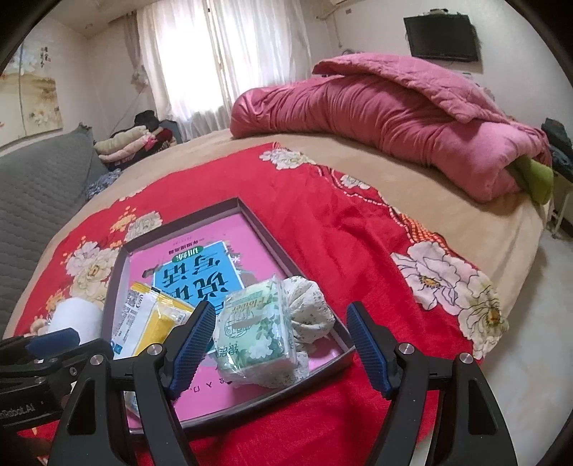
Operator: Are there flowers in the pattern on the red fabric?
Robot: Yes
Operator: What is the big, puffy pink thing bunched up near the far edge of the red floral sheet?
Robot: a blanket
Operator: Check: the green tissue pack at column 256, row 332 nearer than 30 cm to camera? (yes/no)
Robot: Yes.
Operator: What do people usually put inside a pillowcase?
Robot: a pillow
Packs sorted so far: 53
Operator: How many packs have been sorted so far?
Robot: So far, 53 packs have been sorted.
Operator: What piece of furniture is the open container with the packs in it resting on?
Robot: Bed
